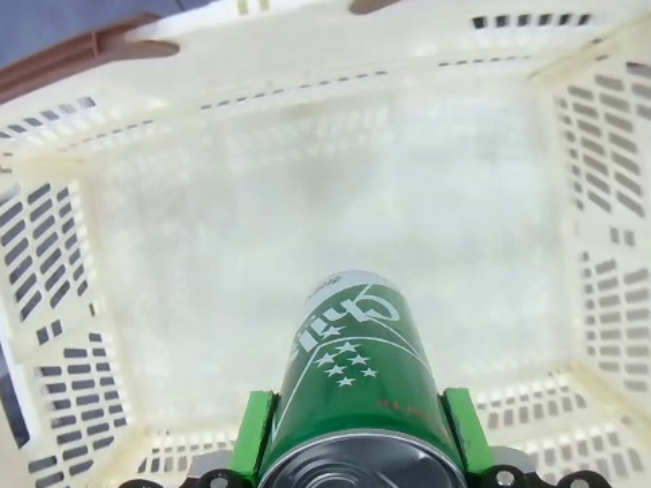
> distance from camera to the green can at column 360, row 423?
Approx. 3.8 in
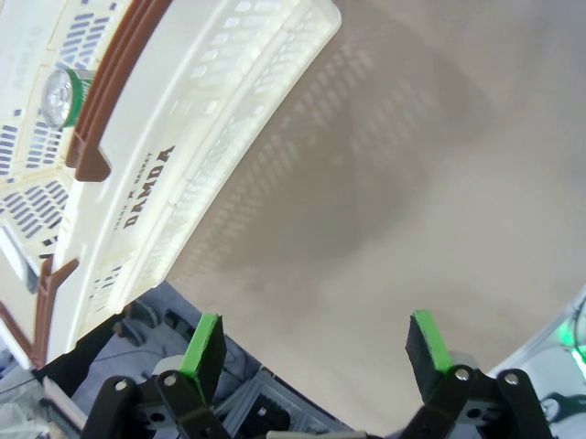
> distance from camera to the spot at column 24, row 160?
Approx. 13.0 in
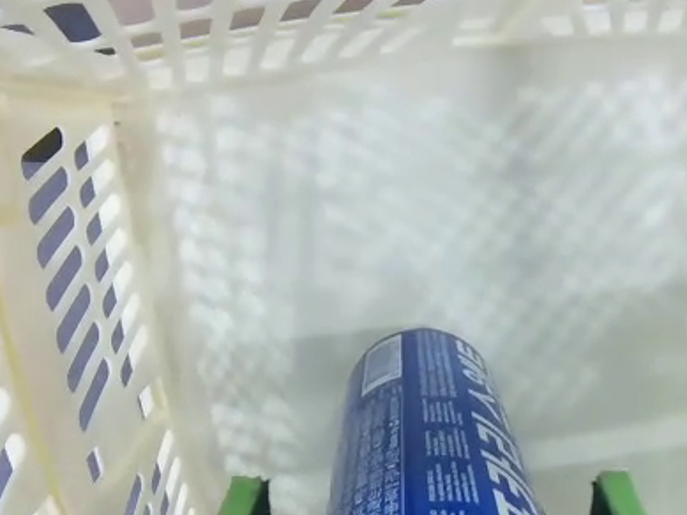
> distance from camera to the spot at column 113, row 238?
Approx. 7.7 in
